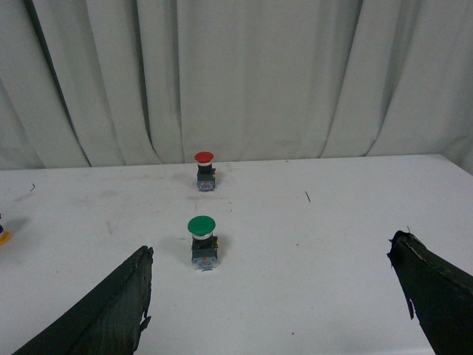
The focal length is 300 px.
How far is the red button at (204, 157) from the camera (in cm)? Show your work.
Physical span ≈ 3.7 cm
Endpoints: (194, 157), (213, 157)
Apparent span = 213 - 194 = 19 px
Depth = focal length · physical span / apparent span = 300 · 3.7 / 19 = 58.4 cm
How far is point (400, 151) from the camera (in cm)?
72.7
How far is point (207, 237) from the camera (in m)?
0.40
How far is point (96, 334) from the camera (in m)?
0.07
